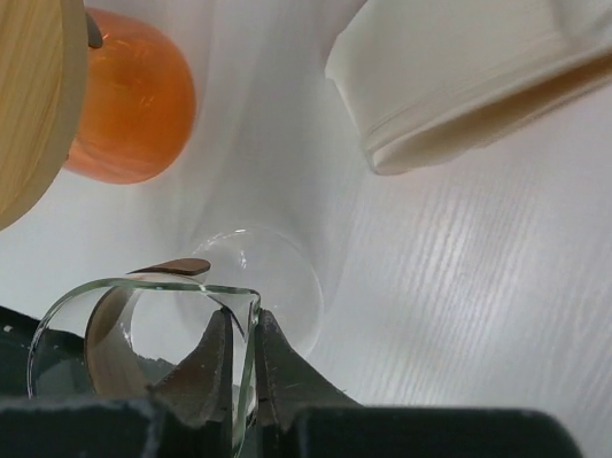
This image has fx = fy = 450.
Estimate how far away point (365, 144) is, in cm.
22.4
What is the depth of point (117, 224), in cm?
27.8
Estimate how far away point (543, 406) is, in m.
0.236
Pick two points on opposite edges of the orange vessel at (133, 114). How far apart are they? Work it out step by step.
Physical span ≈ 8.4 cm
Opposite edges: (124, 183), (146, 24)
Span in pixels = sqrt((146 - 124)^2 + (183 - 24)^2) = 161 px
